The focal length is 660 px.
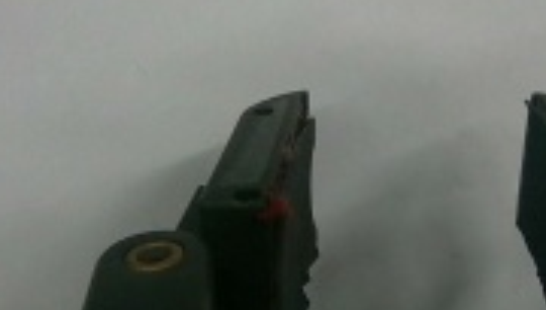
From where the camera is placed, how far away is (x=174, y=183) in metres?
0.132

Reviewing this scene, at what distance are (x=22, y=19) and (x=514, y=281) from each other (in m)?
0.116

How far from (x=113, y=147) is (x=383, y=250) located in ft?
0.187

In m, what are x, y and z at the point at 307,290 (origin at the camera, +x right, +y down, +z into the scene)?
(0.007, 0.025, 0.122)

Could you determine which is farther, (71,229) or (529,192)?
(71,229)

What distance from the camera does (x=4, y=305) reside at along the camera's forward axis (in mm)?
126

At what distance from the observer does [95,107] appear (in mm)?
139

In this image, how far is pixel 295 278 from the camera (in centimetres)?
8.6

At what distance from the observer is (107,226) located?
0.130 meters

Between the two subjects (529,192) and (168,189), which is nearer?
(529,192)

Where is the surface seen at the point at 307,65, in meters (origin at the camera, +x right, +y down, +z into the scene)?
(0.008, -0.019, 0.139)

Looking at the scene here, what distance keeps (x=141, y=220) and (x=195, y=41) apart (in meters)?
0.040

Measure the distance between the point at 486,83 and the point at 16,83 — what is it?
0.098m

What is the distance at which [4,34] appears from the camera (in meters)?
0.148

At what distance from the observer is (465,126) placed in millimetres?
131

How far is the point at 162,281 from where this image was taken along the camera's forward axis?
0.069 m

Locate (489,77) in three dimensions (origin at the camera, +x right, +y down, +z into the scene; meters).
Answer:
(0.046, -0.016, 0.134)

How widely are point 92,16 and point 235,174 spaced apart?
0.082 m

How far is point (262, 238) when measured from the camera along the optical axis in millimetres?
75

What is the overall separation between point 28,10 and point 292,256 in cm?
9.7
